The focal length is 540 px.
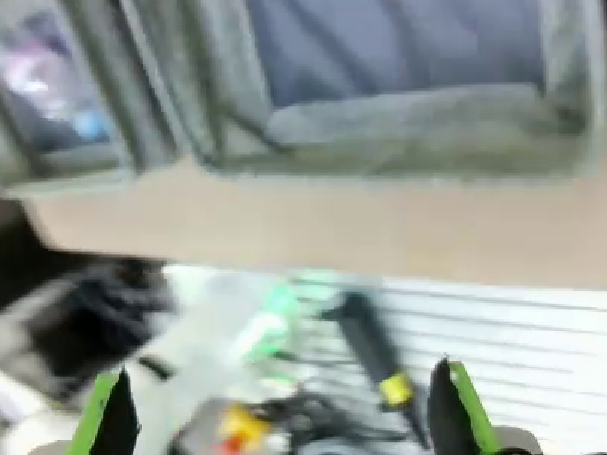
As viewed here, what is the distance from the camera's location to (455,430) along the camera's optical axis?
11.9 centimetres

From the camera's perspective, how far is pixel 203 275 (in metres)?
0.825

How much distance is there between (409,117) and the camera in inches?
14.09

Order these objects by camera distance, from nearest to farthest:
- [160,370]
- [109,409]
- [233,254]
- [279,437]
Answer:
1. [109,409]
2. [233,254]
3. [160,370]
4. [279,437]

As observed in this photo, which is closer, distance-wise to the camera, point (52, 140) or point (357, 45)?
point (357, 45)

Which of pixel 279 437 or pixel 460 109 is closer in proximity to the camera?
pixel 460 109

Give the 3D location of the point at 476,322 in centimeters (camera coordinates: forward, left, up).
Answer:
(60.1, -19.9, -10.7)

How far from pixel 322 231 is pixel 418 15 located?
0.674ft

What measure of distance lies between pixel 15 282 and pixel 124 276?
862mm

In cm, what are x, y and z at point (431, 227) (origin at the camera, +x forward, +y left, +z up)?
(40.4, -9.6, 0.0)

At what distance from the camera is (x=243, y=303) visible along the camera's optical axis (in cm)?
76.6

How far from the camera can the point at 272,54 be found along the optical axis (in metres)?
0.390

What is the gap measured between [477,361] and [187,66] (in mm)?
472

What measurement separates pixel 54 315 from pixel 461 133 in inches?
101.02

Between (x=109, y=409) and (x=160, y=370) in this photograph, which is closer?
(x=109, y=409)

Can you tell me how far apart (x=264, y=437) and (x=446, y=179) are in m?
0.765

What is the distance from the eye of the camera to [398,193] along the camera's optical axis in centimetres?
40.5

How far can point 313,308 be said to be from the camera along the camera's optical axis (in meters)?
0.728

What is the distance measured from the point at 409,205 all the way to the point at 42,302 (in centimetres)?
257.7

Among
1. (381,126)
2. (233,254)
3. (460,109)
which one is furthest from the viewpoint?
(233,254)

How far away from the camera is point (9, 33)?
535mm

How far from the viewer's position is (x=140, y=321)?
2507mm

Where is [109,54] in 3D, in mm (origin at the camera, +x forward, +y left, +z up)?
(426, 160, 148)
